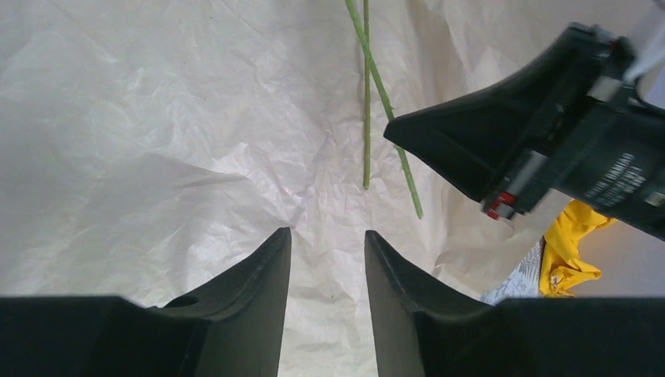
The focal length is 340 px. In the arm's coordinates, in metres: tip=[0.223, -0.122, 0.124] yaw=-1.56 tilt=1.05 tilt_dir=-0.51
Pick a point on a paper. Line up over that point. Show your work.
Paper: pixel (181, 104)
Going straight down, the gripper lands at: (225, 216)
Error right in the image ~ -0.028 m
Error up in the image ~ 0.074 m
Image right, in the arm's axes = (cos(yaw), sin(yaw)) = (cos(-1.56), sin(-1.56)) = (0.011, -1.000)
Image up, in the arm's axes = (-sin(yaw), cos(yaw)) = (1.000, 0.011)
Move = error right * image right + error up * image up = -0.028 * (0.011, -1.000) + 0.074 * (1.000, 0.011) = (0.074, 0.029) m
Goal = tip + move = (0.223, -0.122) + (0.074, 0.029) = (0.297, -0.093) m
Distance to move = sqrt(0.074**2 + 0.029**2) = 0.079 m
Lined up already (within 0.02 m)? 0.079 >= 0.02, so no
